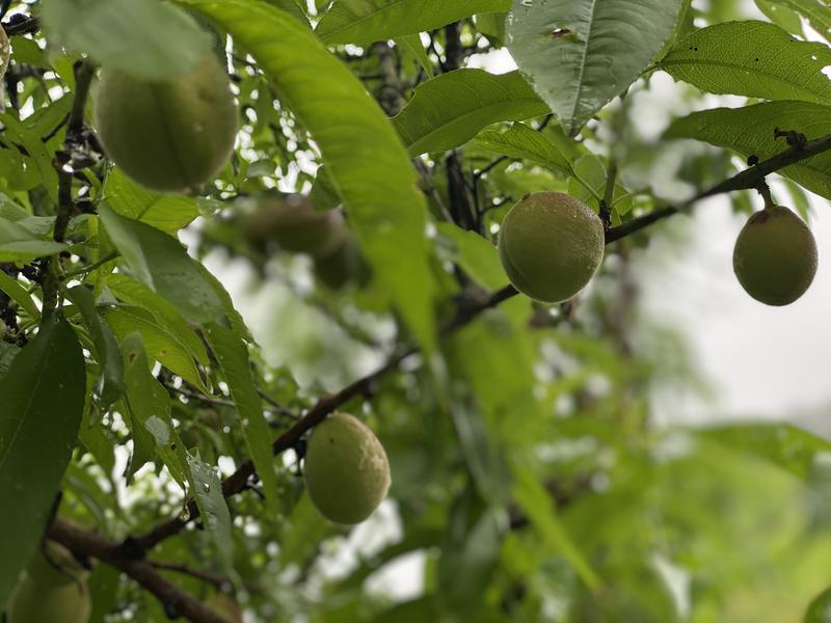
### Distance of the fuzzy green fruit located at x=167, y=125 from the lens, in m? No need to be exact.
0.39

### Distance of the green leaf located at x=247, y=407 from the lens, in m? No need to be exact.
0.46

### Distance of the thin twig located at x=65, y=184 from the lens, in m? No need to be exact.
0.41

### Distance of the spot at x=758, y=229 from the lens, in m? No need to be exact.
0.50

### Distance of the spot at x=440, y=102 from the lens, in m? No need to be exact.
0.47

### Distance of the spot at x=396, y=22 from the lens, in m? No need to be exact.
0.47

